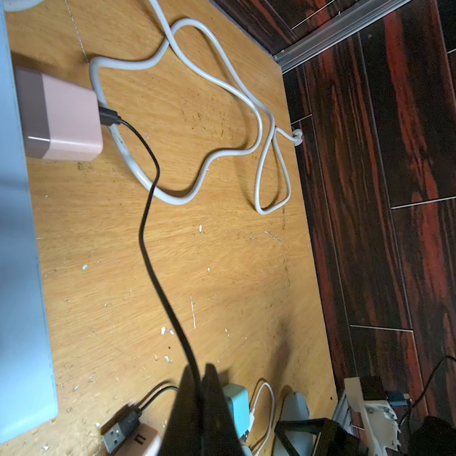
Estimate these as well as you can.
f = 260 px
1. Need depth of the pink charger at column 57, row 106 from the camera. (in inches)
5.8 inches.
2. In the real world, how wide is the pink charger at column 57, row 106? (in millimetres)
45 millimetres.
